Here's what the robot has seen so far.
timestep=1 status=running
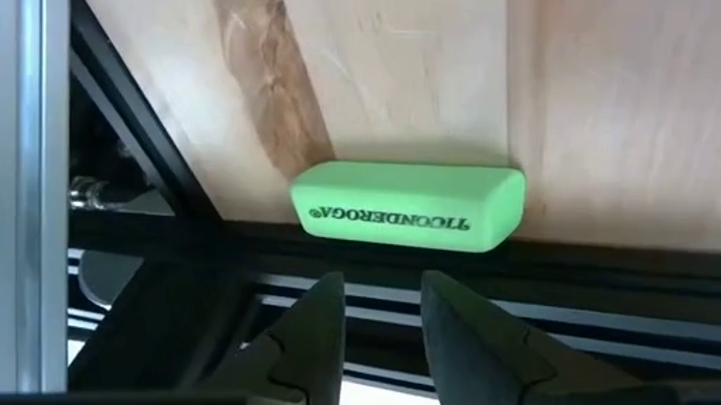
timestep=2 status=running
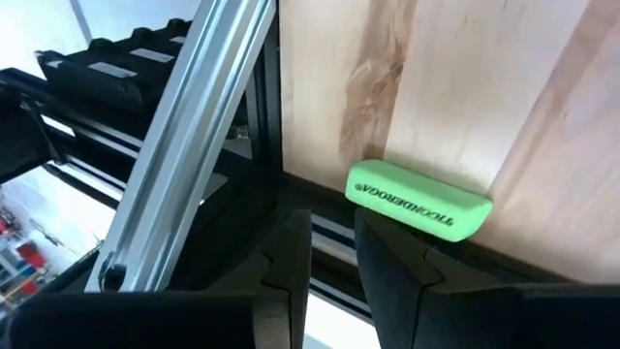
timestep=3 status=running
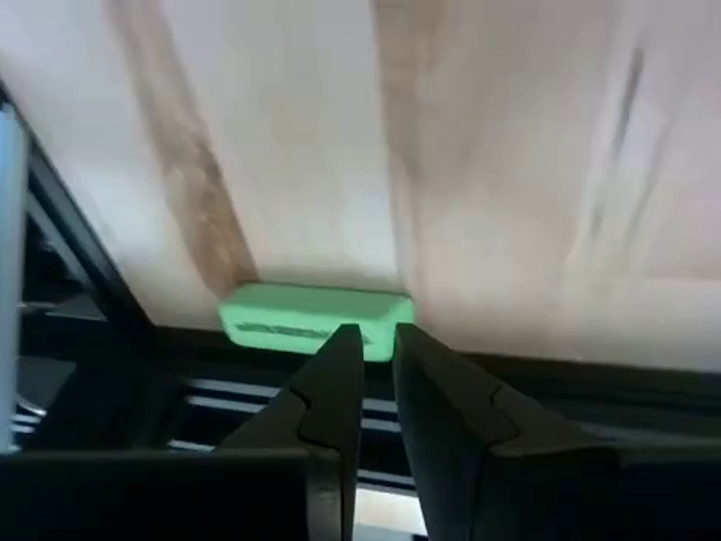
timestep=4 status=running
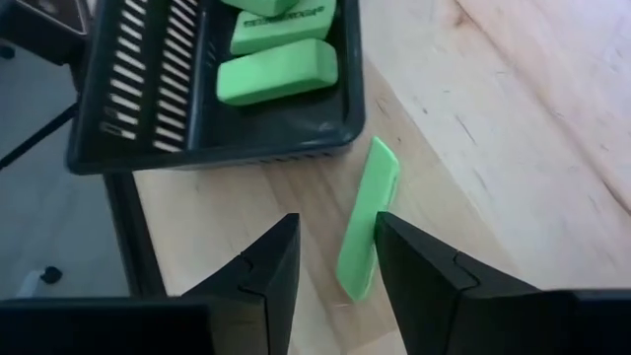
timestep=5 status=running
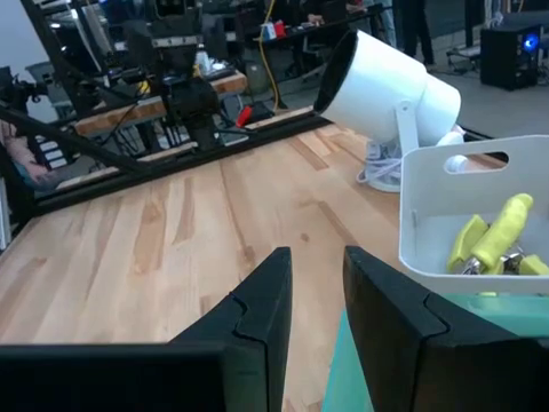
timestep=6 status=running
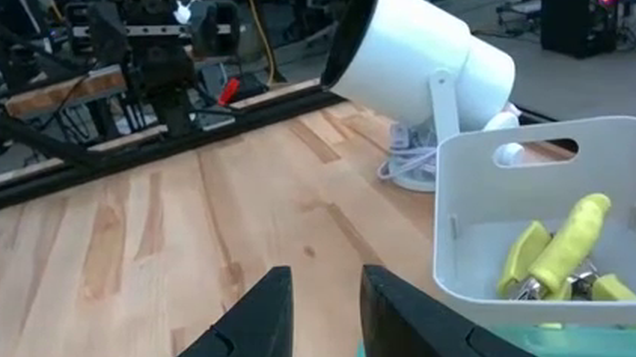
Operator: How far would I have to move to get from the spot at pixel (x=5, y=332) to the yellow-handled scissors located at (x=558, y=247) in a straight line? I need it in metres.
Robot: 0.444
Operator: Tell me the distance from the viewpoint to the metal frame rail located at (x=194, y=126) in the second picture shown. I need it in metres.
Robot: 0.113
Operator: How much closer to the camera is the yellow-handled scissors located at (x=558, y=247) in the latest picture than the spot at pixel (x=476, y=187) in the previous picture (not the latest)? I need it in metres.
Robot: 0.048
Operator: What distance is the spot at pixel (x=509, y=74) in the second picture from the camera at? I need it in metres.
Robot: 0.099
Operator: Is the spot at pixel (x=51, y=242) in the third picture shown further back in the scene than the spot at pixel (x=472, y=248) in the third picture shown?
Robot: yes
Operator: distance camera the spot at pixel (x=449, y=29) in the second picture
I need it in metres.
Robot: 0.100
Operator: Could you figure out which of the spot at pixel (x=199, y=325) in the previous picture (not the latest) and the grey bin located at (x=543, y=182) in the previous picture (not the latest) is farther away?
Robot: grey bin located at (x=543, y=182) in the previous picture (not the latest)
